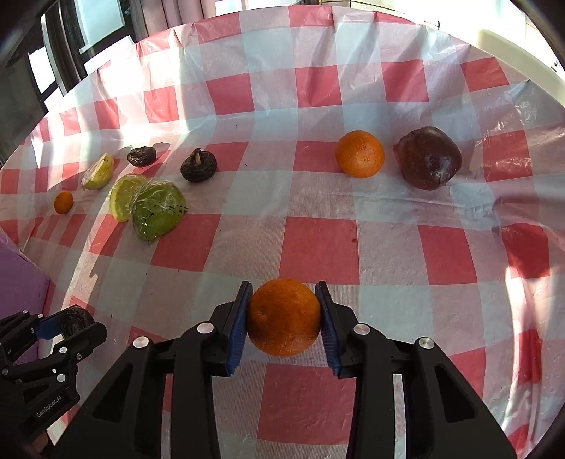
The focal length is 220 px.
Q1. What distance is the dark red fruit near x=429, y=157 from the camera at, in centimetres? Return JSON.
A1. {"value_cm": 14.2}

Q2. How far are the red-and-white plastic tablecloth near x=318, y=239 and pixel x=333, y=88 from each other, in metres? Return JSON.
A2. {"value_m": 0.194}

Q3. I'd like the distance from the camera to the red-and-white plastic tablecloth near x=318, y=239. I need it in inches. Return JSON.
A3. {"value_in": 6.4}

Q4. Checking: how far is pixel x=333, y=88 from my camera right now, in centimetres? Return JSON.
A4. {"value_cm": 21.9}

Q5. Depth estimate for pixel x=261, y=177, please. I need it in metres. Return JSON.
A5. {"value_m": 0.206}

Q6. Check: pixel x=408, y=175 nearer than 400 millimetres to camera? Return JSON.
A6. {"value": true}

